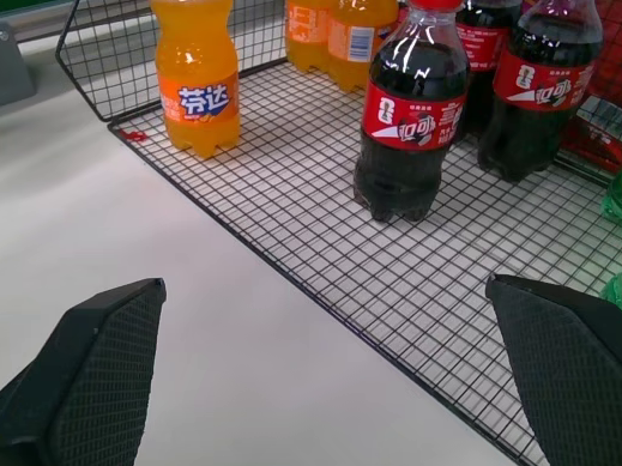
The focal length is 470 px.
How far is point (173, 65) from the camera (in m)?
0.338
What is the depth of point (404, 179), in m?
0.307
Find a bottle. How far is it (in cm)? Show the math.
Pixel: (192, 7)
Opposite edges: (157, 70), (236, 63)
Size in pixels = √((236 − 157)² + (70 − 63)²) = 79 px
True size ≈ 5.8 cm
Depth = focal length × true size ÷ size in pixels = 470 × 5.8 ÷ 79 = 34.5 cm
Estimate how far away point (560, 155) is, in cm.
40.0
